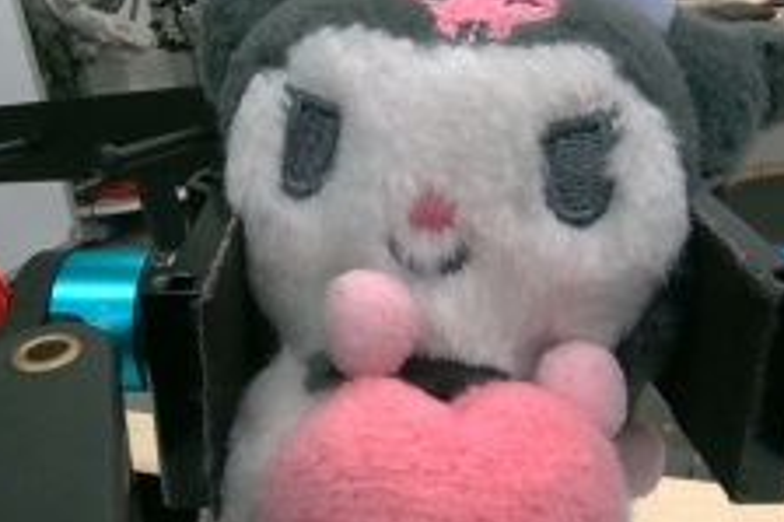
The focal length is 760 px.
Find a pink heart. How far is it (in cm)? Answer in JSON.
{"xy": [435, 502], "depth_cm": 5.0}
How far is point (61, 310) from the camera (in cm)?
7.6
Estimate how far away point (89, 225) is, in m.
2.579
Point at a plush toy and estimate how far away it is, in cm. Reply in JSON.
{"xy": [477, 96], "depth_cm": 6.5}
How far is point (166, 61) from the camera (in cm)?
299.3
